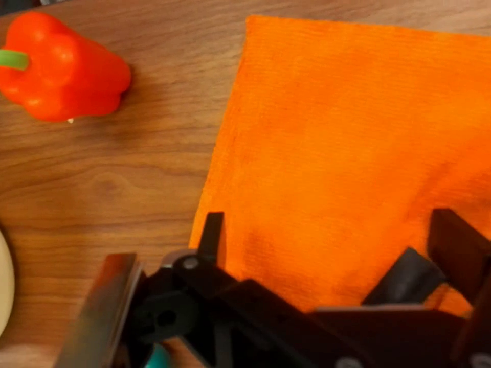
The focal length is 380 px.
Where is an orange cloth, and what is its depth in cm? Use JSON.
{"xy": [392, 121], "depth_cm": 17.9}
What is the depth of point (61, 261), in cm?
24.1
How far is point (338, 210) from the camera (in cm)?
18.8
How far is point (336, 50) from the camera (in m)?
0.18
